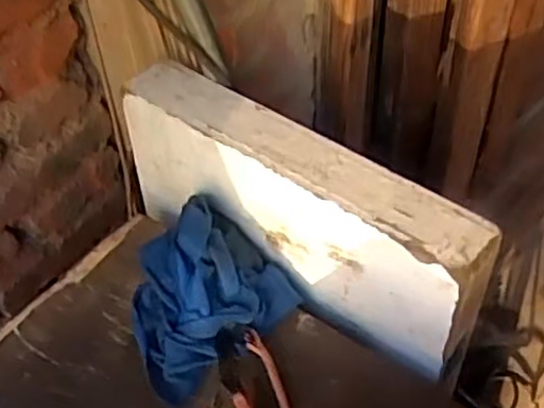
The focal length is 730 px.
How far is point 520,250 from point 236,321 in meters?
0.93

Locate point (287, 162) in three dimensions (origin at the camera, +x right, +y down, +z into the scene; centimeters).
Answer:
(1.2, -3.3, 58.3)

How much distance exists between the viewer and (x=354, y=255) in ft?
1.90

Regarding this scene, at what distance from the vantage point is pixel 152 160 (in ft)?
2.22

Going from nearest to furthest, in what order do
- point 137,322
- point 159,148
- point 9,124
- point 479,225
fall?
point 479,225, point 137,322, point 159,148, point 9,124

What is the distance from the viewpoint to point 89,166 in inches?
33.76

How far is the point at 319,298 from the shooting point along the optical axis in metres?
0.65

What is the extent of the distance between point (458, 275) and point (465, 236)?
0.03 m

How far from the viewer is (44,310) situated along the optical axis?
24.29 inches

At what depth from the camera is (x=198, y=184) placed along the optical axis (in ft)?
2.15

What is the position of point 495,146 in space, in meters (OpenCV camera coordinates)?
(0.295, -0.077, 0.954)

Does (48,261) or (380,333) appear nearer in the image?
(380,333)

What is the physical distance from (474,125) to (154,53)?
1.288ft

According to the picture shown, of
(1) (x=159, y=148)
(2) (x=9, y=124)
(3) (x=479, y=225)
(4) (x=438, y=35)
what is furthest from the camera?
(4) (x=438, y=35)

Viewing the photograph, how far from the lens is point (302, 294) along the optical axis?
64.1 cm

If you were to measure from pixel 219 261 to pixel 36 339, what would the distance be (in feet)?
0.53

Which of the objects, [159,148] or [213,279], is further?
[159,148]

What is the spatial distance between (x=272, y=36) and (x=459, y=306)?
0.36 metres

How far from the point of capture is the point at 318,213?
0.58 meters

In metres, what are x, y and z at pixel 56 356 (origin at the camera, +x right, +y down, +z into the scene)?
(-0.173, 0.123, 0.598)

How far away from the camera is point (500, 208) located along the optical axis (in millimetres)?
1092

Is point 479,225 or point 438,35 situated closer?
point 479,225

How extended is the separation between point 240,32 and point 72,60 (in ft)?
0.58
